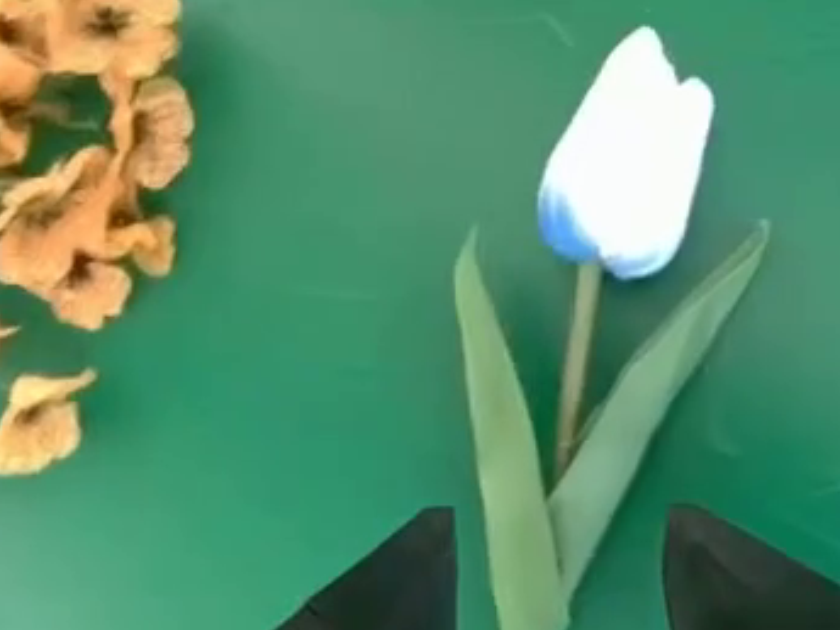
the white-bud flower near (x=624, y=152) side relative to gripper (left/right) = right
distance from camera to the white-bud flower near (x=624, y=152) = 6.2in
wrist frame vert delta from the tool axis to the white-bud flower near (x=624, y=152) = 1.9in up
